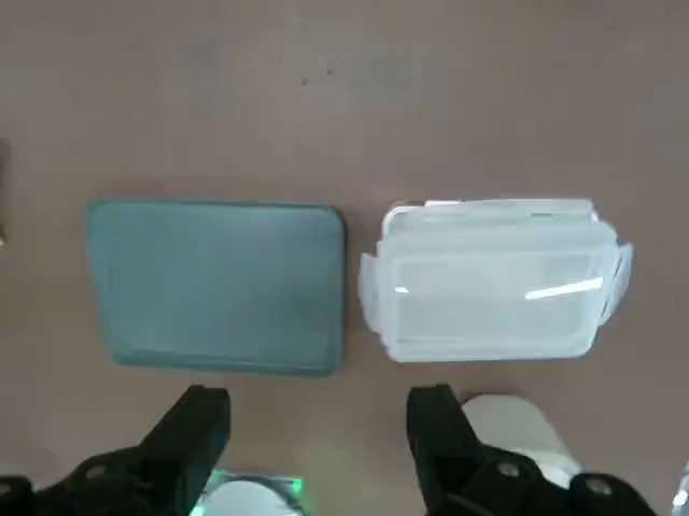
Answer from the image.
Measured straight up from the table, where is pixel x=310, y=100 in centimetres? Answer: Pixel x=310, y=100 is 0.0 cm above the table.
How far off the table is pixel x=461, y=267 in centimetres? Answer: Pixel x=461, y=267 is 14.6 cm above the table.
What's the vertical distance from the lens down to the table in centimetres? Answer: The lens's height over the table is 53.1 cm.
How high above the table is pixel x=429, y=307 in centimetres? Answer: Pixel x=429, y=307 is 13.3 cm above the table.
